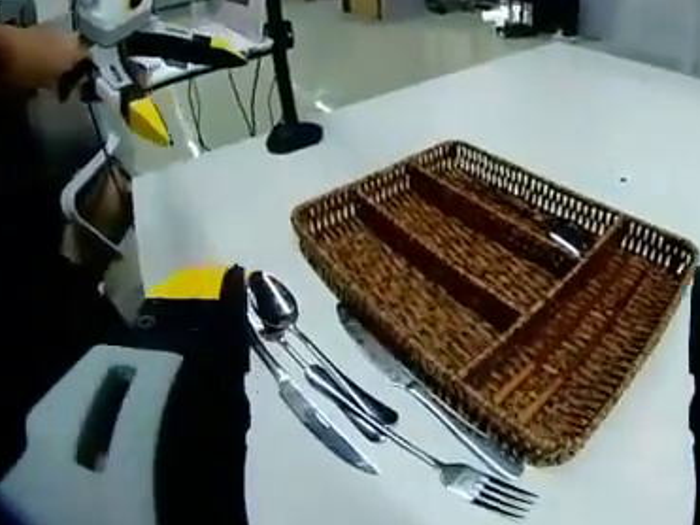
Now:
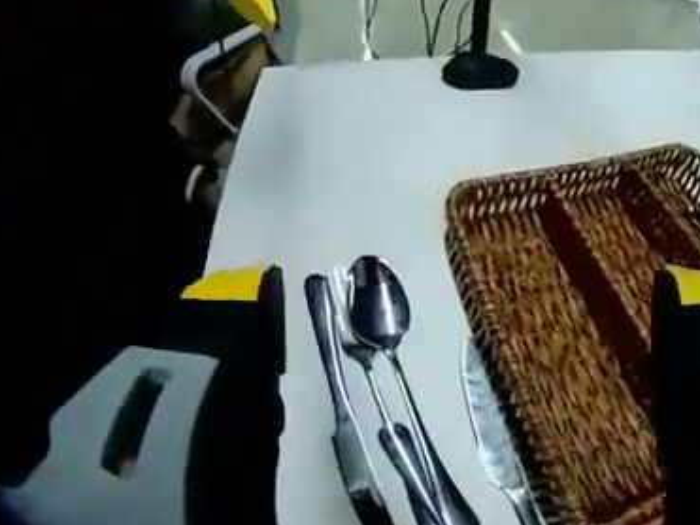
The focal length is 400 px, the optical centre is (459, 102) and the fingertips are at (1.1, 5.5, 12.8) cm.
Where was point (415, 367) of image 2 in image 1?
[311, 330]
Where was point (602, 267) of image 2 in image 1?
[414, 236]
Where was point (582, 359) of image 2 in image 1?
[416, 292]
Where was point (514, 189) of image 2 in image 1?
[334, 203]
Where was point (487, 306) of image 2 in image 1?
[344, 281]
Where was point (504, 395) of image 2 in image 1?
[375, 329]
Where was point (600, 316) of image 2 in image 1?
[420, 263]
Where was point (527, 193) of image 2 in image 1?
[345, 204]
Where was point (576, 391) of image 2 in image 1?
[420, 311]
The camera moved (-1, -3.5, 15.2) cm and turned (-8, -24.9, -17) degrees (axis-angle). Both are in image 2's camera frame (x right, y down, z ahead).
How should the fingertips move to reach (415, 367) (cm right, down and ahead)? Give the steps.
Same point in image 1: (311, 330)
Lens distortion: too large to triangulate
Depth by eye ~ 21.2 cm
Right of the camera ~ -2.8 cm
Down from the camera ~ 16.9 cm
Offset = (right, down, depth) - fingertips = (-2.8, 16.9, 21.2) - (1.1, 5.5, 12.8) = (-3.9, 11.4, 8.4) cm
Between the fingers? no
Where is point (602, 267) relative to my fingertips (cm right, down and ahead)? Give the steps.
Same point in image 1: (414, 236)
Lens distortion: too large to triangulate
Depth by eye ~ 23.8 cm
Right of the camera ~ 9.5 cm
Down from the camera ~ 11.0 cm
Offset = (right, down, depth) - fingertips = (9.5, 11.0, 23.8) - (1.1, 5.5, 12.8) = (8.4, 5.5, 11.0) cm
Between the fingers? no
